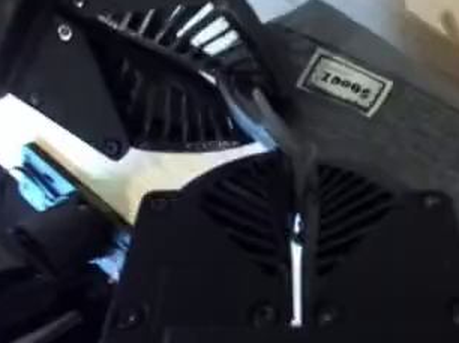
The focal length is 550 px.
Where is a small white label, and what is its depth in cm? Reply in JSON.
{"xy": [336, 80], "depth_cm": 23.0}
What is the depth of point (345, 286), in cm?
11.8
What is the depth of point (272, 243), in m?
0.139
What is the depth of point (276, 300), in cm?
11.8
